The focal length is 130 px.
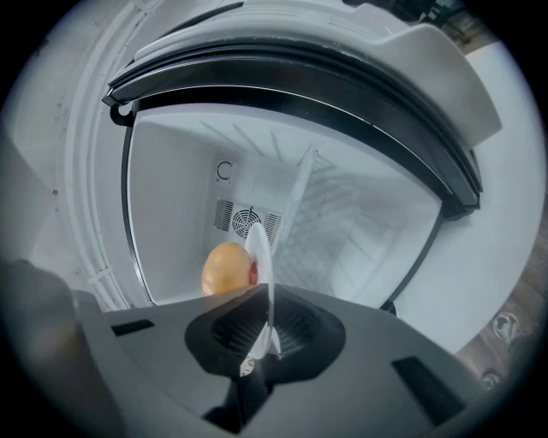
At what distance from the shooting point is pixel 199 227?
0.348 meters

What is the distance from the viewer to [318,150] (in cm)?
12.5

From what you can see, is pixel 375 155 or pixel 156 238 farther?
pixel 156 238

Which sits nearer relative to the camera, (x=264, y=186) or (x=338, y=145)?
(x=338, y=145)

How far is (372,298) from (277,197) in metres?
0.282

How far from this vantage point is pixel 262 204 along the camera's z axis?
0.326 metres

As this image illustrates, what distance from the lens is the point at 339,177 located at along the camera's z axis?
20.6 cm

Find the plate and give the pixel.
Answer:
(259, 249)

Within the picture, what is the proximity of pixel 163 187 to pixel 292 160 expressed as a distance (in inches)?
9.36

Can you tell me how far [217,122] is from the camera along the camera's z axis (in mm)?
114

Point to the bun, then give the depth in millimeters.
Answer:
(227, 269), 143 millimeters

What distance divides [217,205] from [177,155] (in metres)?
0.170

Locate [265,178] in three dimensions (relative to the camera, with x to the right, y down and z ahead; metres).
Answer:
(-0.014, -0.100, 0.306)

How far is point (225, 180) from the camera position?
31.8 centimetres

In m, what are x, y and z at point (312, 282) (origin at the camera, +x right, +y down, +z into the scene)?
(0.132, 0.199, 0.372)

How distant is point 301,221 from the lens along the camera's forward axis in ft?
1.074

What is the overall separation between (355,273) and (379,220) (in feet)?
0.371

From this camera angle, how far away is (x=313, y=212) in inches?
12.46

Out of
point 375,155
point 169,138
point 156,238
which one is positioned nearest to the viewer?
point 375,155
